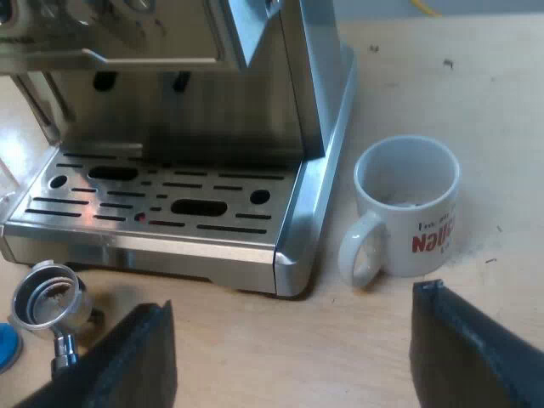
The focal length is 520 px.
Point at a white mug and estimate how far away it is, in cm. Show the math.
Position in the image: (406, 176)
Edges: (392, 274), (411, 135)
Span in the image = √((411 - 392)² + (274 - 135)²) = 140 px
Actual span ≈ 12.2 cm
Distance from the camera = focal length · actual span / span in the image = 520 · 12.2 / 140 = 45.3 cm
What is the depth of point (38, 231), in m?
0.504
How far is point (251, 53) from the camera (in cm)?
31.2
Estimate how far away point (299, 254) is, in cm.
43.7
